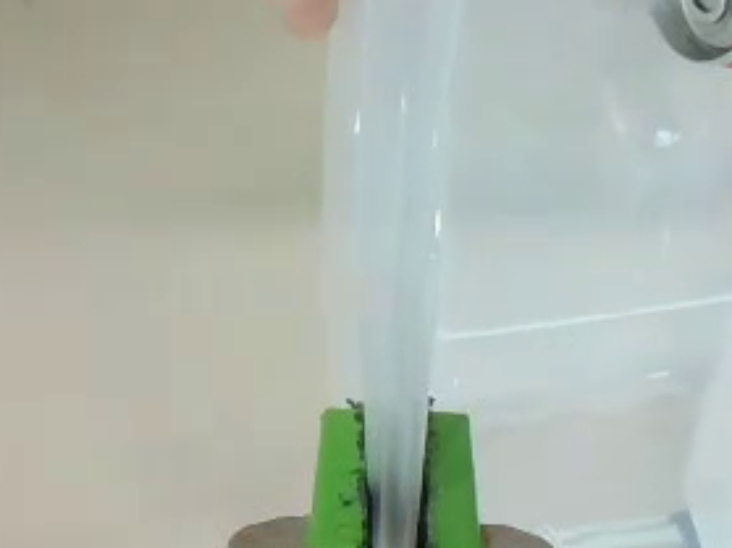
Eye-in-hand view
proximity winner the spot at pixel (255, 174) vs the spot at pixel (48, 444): The spot at pixel (255, 174).
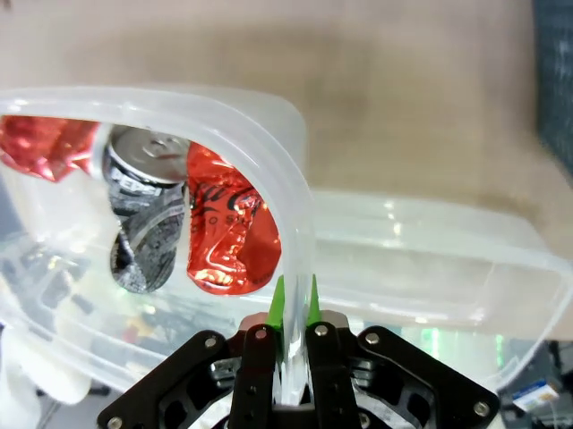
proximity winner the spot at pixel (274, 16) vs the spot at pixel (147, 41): The spot at pixel (274, 16).
